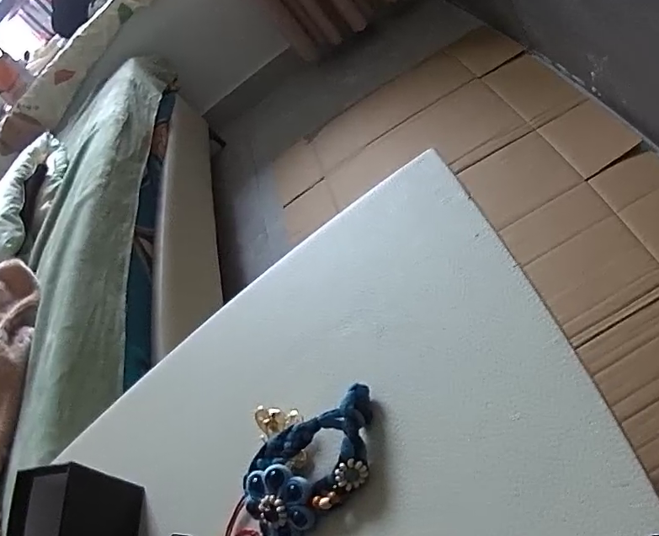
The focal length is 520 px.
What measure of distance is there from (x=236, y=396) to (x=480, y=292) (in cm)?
15.3

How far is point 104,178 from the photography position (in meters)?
0.882

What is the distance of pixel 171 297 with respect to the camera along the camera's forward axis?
2.741 feet

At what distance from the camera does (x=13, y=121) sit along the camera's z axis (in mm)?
1522

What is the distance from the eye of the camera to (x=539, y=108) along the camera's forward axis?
0.923m

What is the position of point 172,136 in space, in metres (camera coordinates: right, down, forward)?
(-0.410, -0.353, 1.284)

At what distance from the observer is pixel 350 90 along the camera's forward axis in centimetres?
139.0

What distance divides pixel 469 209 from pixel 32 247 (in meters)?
0.851

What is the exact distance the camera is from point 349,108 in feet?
4.368

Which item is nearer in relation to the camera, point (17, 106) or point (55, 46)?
point (17, 106)

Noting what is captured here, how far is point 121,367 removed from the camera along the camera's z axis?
61.5 centimetres

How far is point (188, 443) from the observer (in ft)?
0.981

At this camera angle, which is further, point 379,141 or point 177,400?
point 379,141

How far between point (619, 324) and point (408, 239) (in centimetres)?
47.3

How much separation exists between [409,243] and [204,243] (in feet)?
2.835

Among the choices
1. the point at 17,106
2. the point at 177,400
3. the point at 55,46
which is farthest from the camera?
the point at 55,46

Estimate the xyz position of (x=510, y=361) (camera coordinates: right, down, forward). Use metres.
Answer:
(0.072, 0.036, 0.196)

